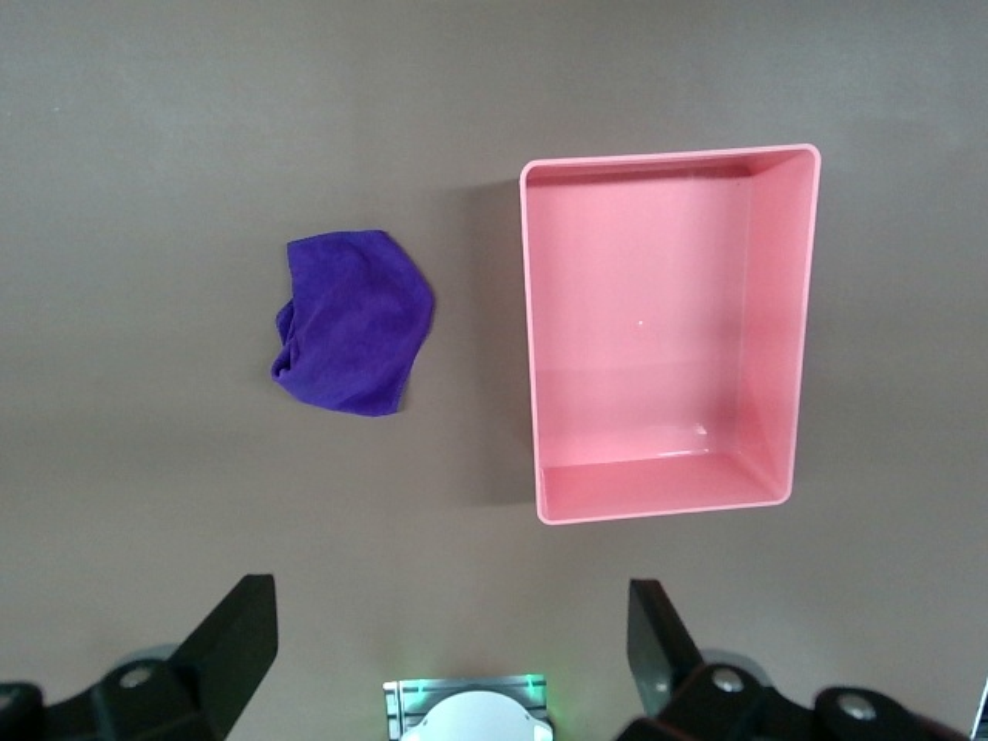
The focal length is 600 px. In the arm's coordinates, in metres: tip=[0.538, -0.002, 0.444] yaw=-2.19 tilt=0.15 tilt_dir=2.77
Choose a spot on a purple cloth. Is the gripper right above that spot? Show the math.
Purple cloth: pixel (355, 323)
Spot straight below the gripper: (464, 316)
Error right in the image ≈ -0.103 m
Error up in the image ≈ -0.002 m
Image right, in the arm's axes = (cos(yaw), sin(yaw)) = (cos(-2.19), sin(-2.19)) = (-0.580, -0.814)
Image up, in the arm's axes = (-sin(yaw), cos(yaw)) = (0.814, -0.580)
Move = error right · image right + error up · image up = -0.103 · (-0.580, -0.814) + (-0.002) · (0.814, -0.580) = (0.058, 0.085) m
Target = tip + move = (0.538, -0.002) + (0.058, 0.085) = (0.596, 0.083) m
Distance to move = √(0.058² + 0.085²) = 0.103 m
Lined up (within 0.02 m)? 0.103 ≥ 0.02, so no
